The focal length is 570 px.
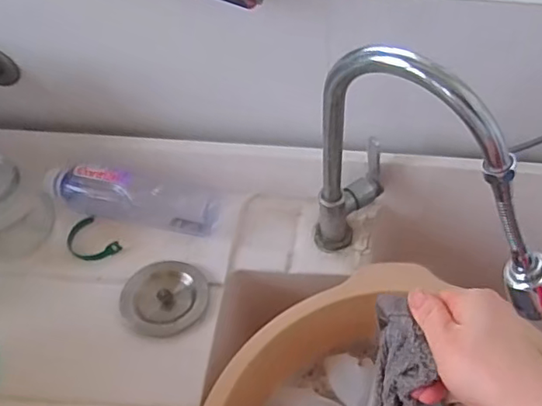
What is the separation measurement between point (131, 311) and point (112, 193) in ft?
0.45

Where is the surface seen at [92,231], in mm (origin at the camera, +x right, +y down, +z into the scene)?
(-188, 37, 681)

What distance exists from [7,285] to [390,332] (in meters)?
0.44

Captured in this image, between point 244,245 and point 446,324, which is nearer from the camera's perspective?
point 446,324

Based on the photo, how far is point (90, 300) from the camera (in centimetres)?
61.9

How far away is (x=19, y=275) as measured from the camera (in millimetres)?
659

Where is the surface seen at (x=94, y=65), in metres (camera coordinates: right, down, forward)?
(-0.182, -0.145, 0.691)

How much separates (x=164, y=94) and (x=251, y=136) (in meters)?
0.12

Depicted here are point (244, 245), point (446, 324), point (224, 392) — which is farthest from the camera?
point (244, 245)

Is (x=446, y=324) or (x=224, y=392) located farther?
(x=224, y=392)

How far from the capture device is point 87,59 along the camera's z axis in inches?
26.92

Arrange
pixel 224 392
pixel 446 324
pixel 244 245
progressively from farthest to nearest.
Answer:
pixel 244 245
pixel 224 392
pixel 446 324

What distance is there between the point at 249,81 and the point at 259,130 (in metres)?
0.07

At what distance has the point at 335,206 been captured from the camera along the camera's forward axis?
23.31 inches

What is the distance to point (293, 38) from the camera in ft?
2.39

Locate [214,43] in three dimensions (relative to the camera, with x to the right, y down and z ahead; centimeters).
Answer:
(-5.7, -18.4, 72.2)

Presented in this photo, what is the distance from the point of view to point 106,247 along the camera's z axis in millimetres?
658

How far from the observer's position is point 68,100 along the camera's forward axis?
70.5cm

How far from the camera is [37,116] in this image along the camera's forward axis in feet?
2.26

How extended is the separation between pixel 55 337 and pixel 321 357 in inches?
10.39

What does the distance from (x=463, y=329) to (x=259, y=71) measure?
507 mm

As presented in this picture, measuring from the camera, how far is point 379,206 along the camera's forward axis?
0.68 meters
